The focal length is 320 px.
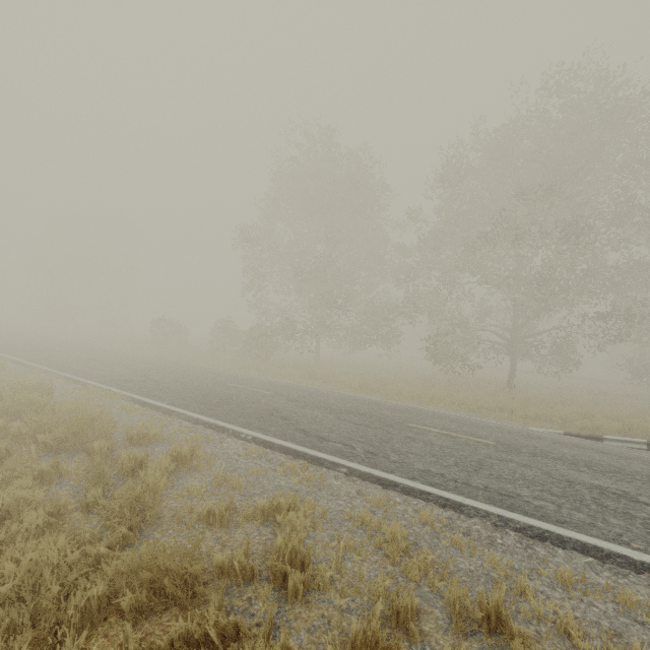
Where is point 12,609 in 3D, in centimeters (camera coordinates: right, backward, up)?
(-255, -265, -232)

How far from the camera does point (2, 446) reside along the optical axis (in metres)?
5.56

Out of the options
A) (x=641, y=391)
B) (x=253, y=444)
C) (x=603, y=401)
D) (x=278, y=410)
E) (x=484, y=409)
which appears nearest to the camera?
(x=253, y=444)

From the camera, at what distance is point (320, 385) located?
1706 centimetres

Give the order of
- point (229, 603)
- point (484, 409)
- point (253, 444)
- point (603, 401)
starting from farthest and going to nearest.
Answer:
point (603, 401)
point (484, 409)
point (253, 444)
point (229, 603)

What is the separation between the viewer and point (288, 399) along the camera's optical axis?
1124 cm

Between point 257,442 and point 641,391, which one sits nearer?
point 257,442

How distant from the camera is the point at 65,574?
313cm

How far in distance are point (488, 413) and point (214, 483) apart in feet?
39.2

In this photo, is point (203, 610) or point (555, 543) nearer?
point (203, 610)

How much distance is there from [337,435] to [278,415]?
2.03 m

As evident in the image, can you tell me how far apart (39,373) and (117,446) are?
9.41m

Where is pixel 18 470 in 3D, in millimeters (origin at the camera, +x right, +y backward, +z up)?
(-4704, -4992, -2239)

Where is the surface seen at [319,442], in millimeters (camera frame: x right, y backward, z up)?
(-126, -7359, -2656)

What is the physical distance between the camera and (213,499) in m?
4.89

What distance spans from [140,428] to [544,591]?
7.13m

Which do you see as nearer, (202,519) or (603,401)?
(202,519)

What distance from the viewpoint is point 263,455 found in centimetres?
658

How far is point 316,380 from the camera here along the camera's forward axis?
18.2m

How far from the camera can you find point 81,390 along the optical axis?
35.4ft

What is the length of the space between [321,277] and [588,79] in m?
18.4

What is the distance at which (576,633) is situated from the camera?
3012 millimetres
